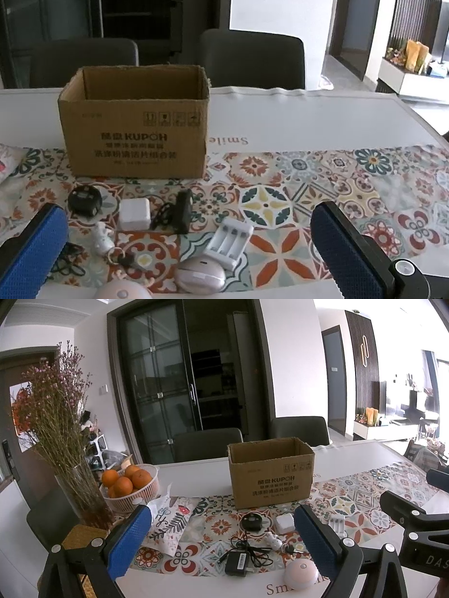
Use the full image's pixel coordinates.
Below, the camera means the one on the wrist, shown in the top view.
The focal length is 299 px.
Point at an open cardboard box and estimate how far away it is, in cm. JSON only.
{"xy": [135, 126], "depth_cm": 43.9}
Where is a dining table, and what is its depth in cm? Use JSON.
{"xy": [353, 121], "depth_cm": 68.3}
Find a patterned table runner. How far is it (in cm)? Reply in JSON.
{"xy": [329, 188], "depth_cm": 48.0}
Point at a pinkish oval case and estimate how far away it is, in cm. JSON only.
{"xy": [199, 275], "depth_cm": 31.7}
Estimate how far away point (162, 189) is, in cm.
48.5
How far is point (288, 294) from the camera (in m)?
0.32
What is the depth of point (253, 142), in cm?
60.7
